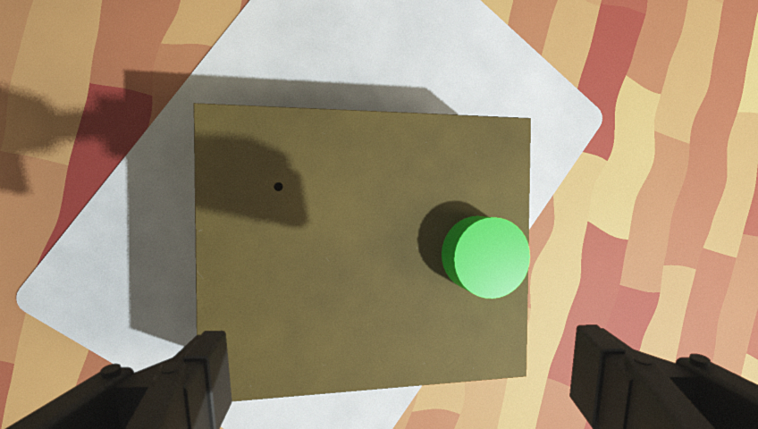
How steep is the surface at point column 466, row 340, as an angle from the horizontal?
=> 0°
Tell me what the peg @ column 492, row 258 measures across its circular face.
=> 4.4cm
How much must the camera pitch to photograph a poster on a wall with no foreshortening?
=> 78°
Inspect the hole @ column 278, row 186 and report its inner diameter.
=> 0.5cm
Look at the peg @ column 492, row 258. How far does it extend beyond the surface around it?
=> 2.0cm
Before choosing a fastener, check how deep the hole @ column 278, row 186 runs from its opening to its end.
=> 0.9cm
